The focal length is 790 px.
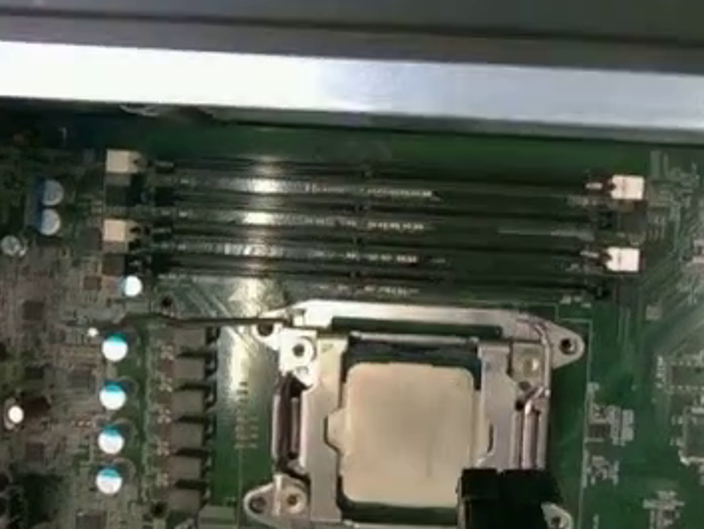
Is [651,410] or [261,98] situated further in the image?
[651,410]

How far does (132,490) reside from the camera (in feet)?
0.881

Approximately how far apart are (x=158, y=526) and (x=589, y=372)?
14.7cm

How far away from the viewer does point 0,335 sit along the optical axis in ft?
0.889

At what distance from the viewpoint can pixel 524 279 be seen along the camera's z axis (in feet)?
0.792

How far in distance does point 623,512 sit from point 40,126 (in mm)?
222

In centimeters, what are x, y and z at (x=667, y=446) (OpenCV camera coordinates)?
(9.9, 5.7, 24.1)

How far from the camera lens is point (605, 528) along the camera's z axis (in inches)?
9.71

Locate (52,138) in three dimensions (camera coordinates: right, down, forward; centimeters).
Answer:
(-9.5, -4.1, 26.3)

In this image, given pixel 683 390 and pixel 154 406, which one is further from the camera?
pixel 154 406

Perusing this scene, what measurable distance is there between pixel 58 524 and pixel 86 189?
10.8 centimetres

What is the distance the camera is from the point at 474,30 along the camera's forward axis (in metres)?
0.093

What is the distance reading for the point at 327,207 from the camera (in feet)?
0.817

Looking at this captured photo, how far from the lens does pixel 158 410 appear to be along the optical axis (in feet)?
0.867

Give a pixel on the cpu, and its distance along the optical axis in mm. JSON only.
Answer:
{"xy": [410, 426], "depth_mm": 244}

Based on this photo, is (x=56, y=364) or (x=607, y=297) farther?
(x=56, y=364)

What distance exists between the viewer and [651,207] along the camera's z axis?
0.235m

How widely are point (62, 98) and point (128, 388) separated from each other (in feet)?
0.574
